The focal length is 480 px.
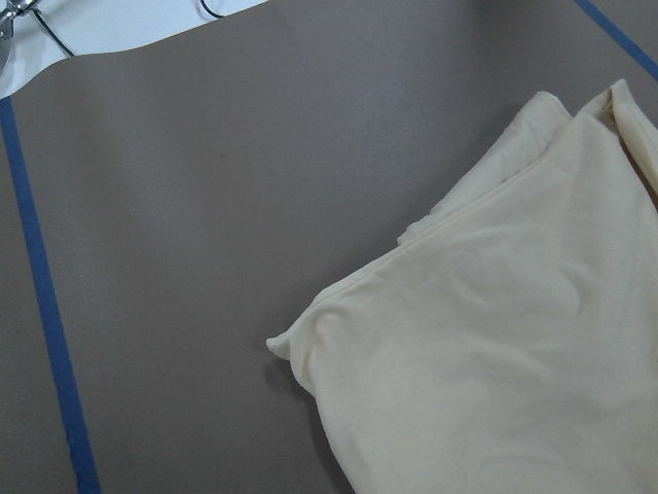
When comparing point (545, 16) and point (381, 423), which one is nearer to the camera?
point (381, 423)

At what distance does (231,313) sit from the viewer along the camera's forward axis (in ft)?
0.837

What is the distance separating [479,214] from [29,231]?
0.861ft

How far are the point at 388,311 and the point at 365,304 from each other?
0.012 m

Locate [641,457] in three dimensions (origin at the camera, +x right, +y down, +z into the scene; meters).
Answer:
(0.142, 0.094, 0.216)

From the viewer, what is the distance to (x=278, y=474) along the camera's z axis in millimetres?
221

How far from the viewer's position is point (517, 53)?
1.063ft

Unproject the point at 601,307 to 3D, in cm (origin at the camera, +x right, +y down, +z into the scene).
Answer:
(14.1, 3.0, 24.6)

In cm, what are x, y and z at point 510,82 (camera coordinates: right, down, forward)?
(11.9, -10.9, 31.3)

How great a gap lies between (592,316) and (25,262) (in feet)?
1.022

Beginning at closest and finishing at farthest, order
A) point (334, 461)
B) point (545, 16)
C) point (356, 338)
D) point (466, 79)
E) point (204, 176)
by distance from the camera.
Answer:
point (334, 461)
point (356, 338)
point (204, 176)
point (466, 79)
point (545, 16)

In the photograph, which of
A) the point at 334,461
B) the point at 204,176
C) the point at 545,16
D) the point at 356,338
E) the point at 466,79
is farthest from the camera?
the point at 545,16

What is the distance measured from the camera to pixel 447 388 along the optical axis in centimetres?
23.3

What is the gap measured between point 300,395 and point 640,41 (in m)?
0.323

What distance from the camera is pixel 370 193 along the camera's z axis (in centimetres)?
28.3

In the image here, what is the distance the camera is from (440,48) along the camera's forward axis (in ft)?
1.079

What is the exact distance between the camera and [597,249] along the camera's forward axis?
26.0cm

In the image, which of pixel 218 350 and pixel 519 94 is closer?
pixel 218 350

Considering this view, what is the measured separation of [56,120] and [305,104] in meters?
0.166

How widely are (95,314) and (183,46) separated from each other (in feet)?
0.654

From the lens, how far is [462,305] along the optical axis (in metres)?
0.251

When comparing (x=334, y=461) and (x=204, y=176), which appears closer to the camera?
(x=334, y=461)

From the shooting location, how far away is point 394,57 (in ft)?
1.075
